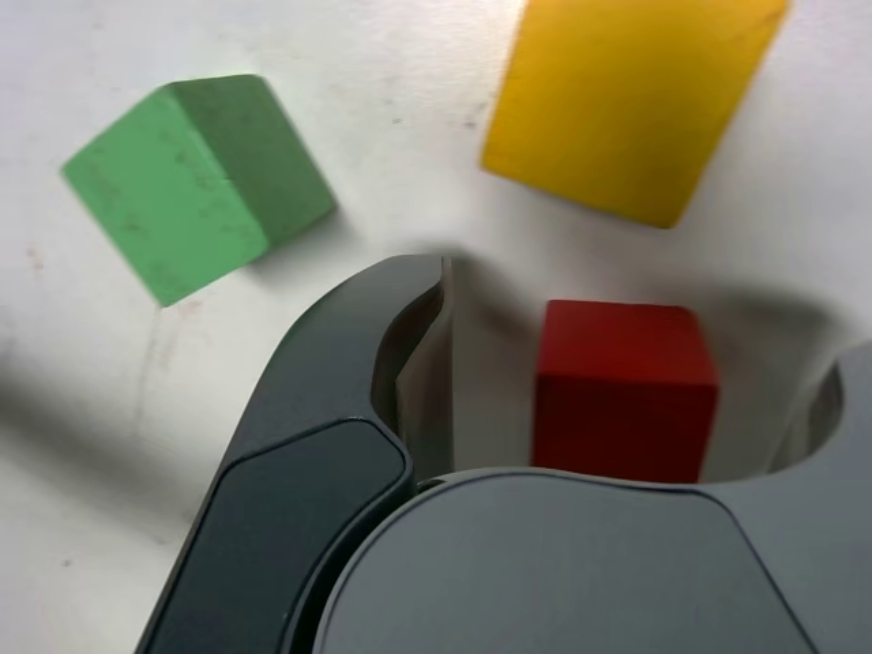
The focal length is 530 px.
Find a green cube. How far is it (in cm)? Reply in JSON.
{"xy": [205, 177], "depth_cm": 11.4}
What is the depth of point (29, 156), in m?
0.174
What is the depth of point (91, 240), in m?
0.185
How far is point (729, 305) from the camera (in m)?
0.136
